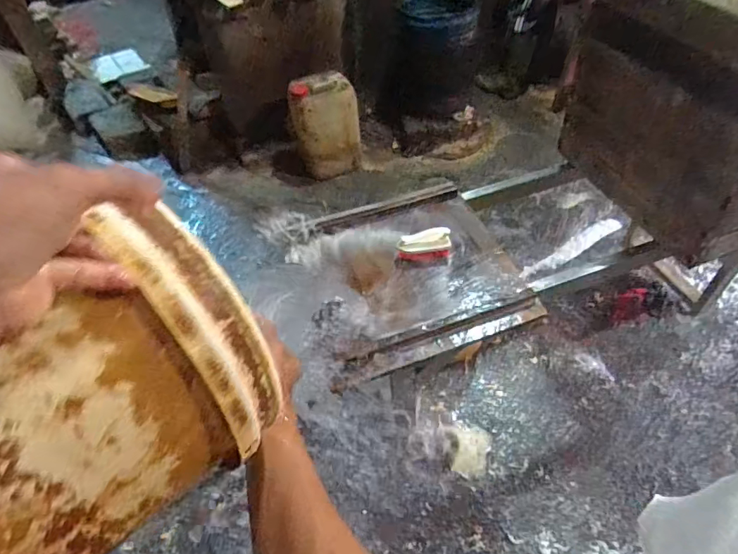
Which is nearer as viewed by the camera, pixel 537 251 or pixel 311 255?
pixel 311 255

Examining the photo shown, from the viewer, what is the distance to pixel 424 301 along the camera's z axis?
1.102 metres

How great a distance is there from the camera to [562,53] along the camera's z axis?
2.396 meters

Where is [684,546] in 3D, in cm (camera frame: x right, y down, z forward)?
(26.0, 22.2, 38.5)

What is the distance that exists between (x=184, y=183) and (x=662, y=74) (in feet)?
6.492

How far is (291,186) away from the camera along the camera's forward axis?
2303 mm

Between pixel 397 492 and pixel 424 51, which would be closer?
pixel 397 492

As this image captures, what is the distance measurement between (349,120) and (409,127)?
1.140 feet

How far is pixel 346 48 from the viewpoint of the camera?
2452 millimetres

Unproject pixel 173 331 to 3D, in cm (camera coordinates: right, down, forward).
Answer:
(-11.9, 3.3, 30.5)

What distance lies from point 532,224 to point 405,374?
1154 millimetres

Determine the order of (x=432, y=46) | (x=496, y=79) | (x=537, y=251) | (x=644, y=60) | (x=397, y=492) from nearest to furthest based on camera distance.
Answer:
(x=644, y=60), (x=397, y=492), (x=537, y=251), (x=432, y=46), (x=496, y=79)

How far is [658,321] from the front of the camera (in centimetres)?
161.3

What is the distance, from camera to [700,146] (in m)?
1.012

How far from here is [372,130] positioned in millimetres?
2586

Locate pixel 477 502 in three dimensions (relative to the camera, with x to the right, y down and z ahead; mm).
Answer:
(300, 623, 1321)

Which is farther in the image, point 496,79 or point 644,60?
point 496,79

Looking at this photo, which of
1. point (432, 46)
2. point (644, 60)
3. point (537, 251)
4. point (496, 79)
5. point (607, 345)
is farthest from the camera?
point (496, 79)

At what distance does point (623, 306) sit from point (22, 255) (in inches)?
69.56

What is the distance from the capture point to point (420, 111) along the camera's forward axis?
8.119 feet

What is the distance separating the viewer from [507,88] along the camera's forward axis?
259.3 cm

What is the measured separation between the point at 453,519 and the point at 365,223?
0.831 m

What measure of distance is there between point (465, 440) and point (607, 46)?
1.155m
